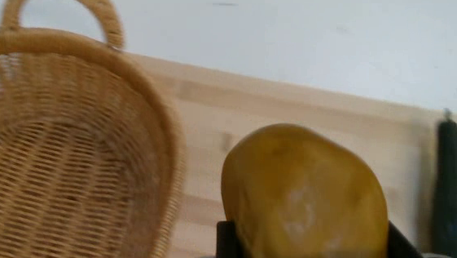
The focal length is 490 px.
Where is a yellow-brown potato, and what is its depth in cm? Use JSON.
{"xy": [305, 204], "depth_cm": 15.6}
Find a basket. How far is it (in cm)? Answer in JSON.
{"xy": [68, 143], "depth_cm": 44.3}
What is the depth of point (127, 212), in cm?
41.2
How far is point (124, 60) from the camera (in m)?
0.405
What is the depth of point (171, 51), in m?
0.526
